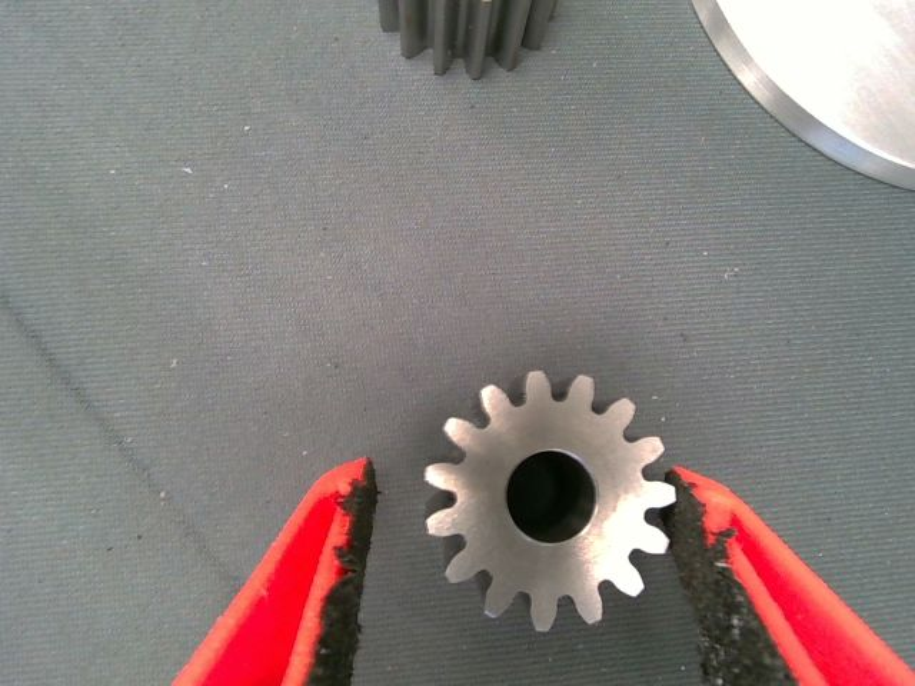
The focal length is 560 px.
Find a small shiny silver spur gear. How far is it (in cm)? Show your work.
Position in the image: (551, 498)
Endpoints: (429, 532), (644, 476)
Size in pixels = √((644 - 429)² + (532 - 476)²) = 222 px
True size ≈ 3.5 cm
Distance from the camera = focal length · true size / size in pixels = 560 · 3.5 / 222 = 8.8 cm
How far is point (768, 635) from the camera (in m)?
0.06
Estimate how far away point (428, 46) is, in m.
0.13
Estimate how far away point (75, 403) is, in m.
0.11
